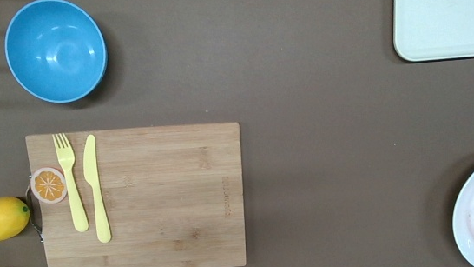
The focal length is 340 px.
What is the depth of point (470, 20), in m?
0.509
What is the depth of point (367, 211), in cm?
56.5
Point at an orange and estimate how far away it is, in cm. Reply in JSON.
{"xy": [49, 187], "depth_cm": 52.6}
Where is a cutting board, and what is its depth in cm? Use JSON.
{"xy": [172, 180], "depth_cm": 53.3}
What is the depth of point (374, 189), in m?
0.558
